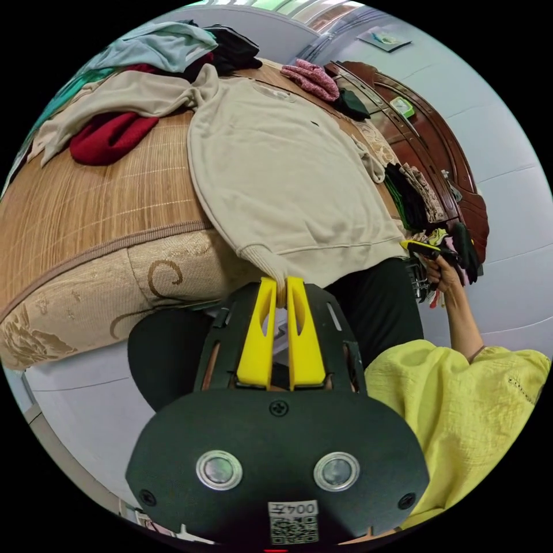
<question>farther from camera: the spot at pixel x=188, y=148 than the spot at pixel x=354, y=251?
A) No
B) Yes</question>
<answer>A</answer>
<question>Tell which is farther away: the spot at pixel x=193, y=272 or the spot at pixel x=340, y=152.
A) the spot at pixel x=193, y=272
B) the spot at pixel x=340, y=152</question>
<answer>B</answer>
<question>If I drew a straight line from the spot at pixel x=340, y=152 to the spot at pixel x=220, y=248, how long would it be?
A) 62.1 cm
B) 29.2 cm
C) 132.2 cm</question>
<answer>A</answer>
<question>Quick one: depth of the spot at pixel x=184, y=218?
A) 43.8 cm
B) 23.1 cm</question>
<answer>B</answer>
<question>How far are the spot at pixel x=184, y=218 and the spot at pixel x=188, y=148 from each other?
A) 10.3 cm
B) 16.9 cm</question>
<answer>B</answer>
